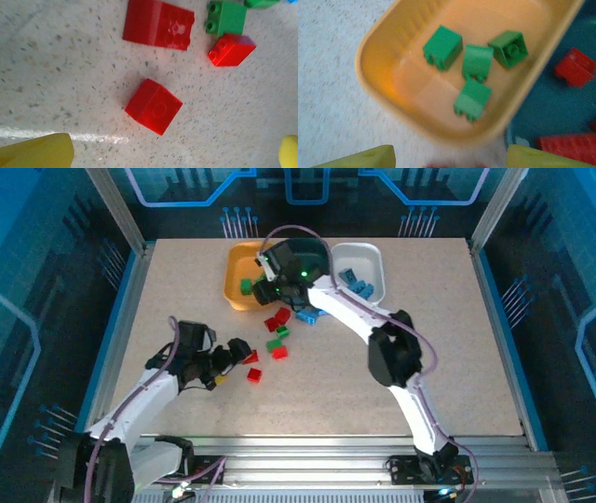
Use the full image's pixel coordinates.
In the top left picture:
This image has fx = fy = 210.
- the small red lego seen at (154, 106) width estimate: 1.5 inches
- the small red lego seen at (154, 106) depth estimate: 6.1 inches
